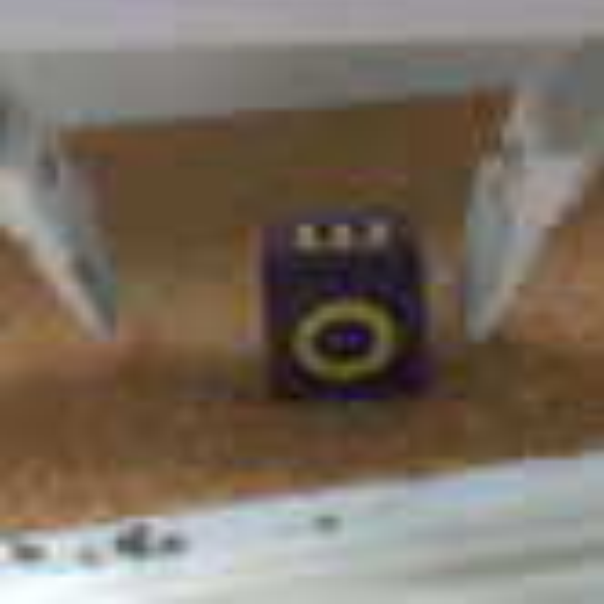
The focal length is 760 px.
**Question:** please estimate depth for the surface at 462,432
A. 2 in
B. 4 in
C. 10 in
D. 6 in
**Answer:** D.

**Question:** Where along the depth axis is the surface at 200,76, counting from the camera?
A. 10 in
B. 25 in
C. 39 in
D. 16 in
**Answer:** D.

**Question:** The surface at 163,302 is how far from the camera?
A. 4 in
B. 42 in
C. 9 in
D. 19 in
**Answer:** C.

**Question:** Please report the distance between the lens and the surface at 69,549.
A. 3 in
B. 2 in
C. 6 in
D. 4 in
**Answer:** C.

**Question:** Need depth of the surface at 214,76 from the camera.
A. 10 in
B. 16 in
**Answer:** B.

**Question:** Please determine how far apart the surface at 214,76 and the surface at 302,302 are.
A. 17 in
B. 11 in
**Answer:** B.

